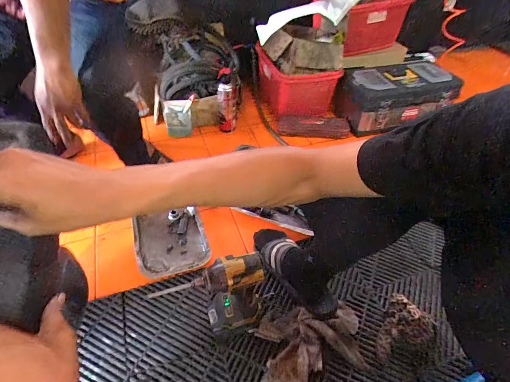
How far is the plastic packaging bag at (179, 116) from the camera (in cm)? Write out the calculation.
Edge pixels: (177, 100), (177, 138)
Physical size ≈ 14.6 cm
Size in pixels = 138 − 100 = 38 px
Focal length ≈ 310 px
Depth = focal length × physical size ÷ size in pixels = 310 × 14.6 ÷ 38 = 119.1 cm
